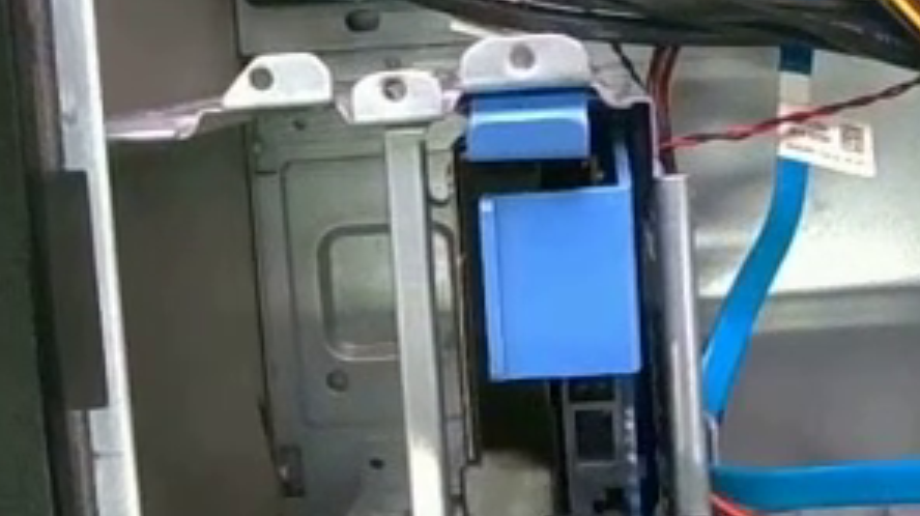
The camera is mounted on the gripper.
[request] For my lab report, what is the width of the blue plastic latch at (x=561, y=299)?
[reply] 2.1cm
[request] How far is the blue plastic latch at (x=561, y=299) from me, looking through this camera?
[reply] 17.1cm
